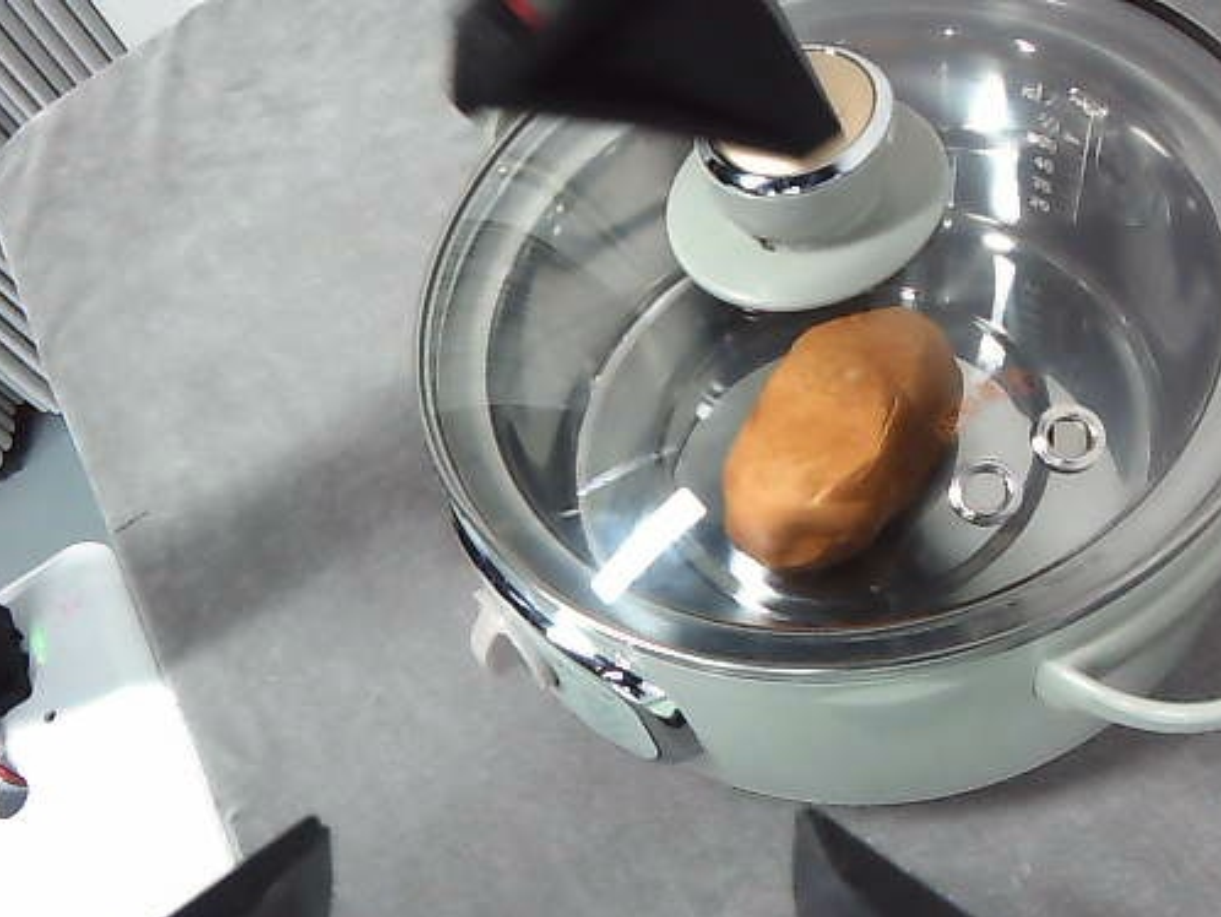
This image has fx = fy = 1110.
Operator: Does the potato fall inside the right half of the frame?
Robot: Yes.
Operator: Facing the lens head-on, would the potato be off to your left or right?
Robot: Left.
